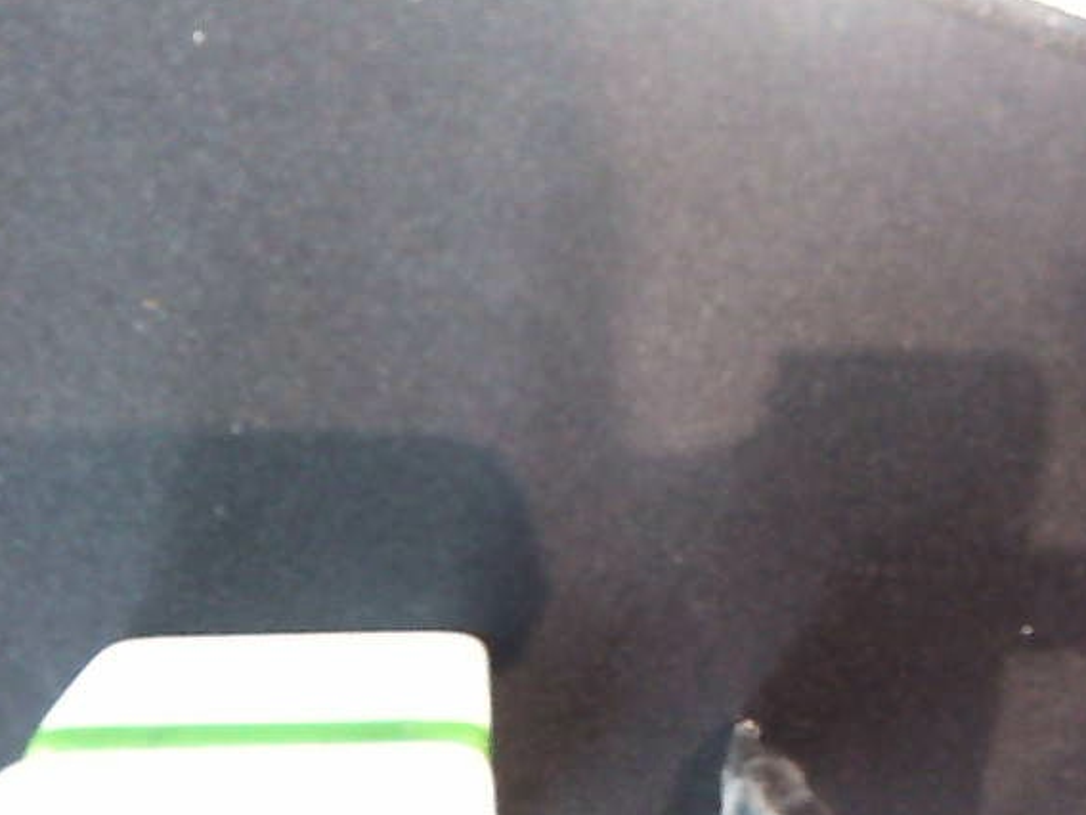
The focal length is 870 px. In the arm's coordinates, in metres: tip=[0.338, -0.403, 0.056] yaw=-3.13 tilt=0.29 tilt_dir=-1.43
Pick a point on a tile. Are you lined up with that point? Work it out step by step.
Tile: at (255, 762)
Where the gripper would land: (427, 713)
Offset right in the picture: about -0.011 m
Offset up in the picture: about 0.014 m, after correcting for the viewing angle (in raw pixels, the point is below the landing spot)
Picture right, in the arm's axes = (cos(yaw), sin(yaw)) = (cos(-3.13), sin(-3.13)) = (-1.000, -0.012)
Picture up, in the arm's axes = (-sin(yaw), cos(yaw)) = (0.012, -1.000)
Move = offset right * picture right + offset up * picture up = -0.011 * (-1.000, -0.012) + 0.014 * (0.012, -1.000) = (0.011, -0.014) m
New position = tip + move = (0.338, -0.403) + (0.011, -0.014) = (0.349, -0.417) m
Length of the move = sqrt(0.011^2 + (-0.014)^2) = 0.018 m
Lined up (within 0.02 m)? 0.018 < 0.02, so yes
